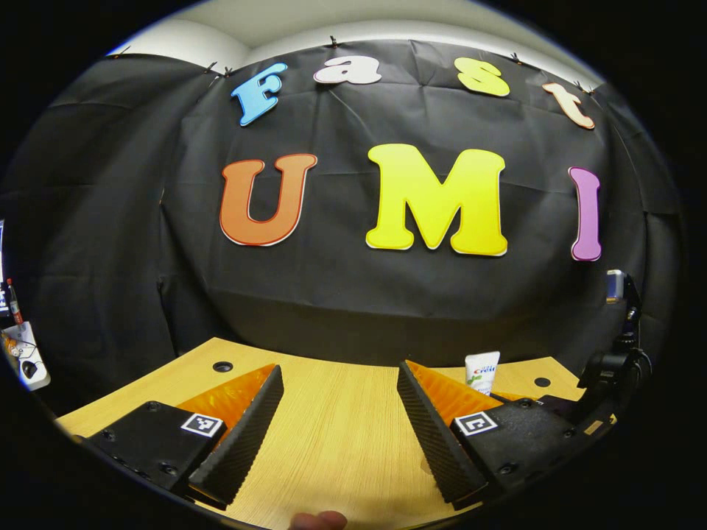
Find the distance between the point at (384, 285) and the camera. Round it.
22 in.
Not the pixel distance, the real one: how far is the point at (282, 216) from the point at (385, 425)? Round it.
23 in.
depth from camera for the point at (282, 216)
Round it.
22 in.
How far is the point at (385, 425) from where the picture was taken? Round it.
13 in.
